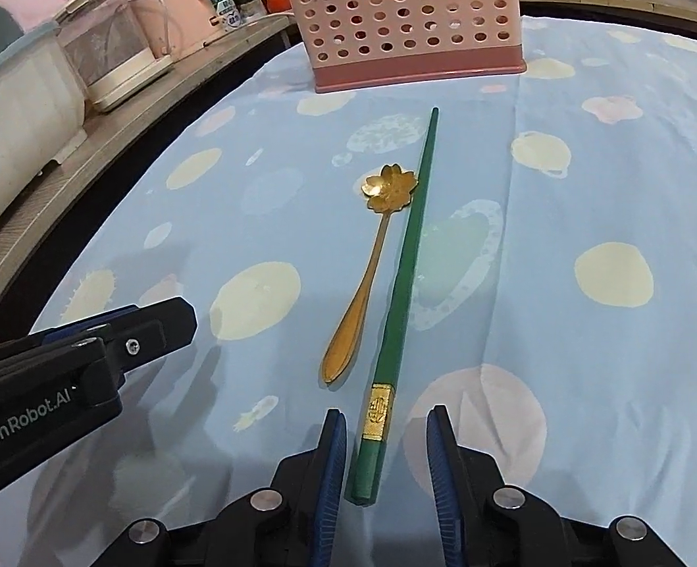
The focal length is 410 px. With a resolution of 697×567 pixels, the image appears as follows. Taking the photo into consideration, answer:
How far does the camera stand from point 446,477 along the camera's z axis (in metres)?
0.09

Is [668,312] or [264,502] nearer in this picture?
[264,502]

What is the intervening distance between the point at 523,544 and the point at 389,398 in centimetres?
7.5

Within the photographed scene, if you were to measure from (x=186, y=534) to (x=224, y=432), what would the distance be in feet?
0.25

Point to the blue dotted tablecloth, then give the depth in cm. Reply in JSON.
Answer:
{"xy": [615, 195], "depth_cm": 16.1}

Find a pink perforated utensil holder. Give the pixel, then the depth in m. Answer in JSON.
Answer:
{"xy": [404, 4], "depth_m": 0.261}

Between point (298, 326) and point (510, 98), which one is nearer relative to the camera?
point (298, 326)

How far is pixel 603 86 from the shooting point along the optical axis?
23.5 centimetres

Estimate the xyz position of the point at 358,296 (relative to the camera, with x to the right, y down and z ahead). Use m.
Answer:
(0.004, 0.005, 0.168)

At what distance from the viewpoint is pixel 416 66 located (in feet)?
0.98

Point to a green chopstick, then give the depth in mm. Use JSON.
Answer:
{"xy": [404, 288], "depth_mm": 161}

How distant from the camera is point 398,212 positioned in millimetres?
196

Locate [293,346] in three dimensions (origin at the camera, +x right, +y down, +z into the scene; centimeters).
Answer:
(-2.2, 2.5, 16.1)

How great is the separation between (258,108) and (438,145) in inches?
7.86

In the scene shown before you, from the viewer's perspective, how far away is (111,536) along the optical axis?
0.410 ft

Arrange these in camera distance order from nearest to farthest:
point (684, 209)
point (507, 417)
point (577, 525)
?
point (577, 525), point (507, 417), point (684, 209)

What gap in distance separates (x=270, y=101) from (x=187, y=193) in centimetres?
13.2

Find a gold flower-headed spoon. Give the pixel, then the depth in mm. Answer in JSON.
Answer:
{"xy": [389, 191], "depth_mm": 199}

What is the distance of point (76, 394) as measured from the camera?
0.213ft

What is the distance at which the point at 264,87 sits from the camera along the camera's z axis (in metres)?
0.39

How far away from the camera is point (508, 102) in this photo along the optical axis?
0.24 metres
